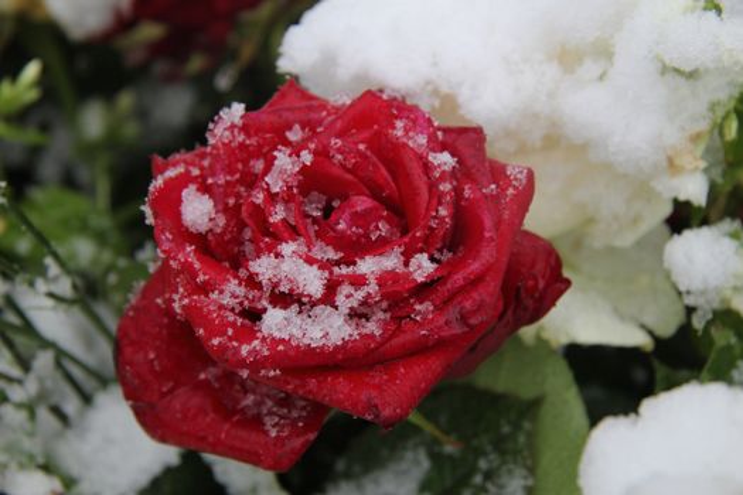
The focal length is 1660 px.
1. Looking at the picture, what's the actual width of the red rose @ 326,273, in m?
~0.088 m.
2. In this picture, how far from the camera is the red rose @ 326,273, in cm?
~31.2 cm.
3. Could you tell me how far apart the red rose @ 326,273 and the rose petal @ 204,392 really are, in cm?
~4.4 cm.
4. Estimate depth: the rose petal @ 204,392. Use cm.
~33.7 cm.
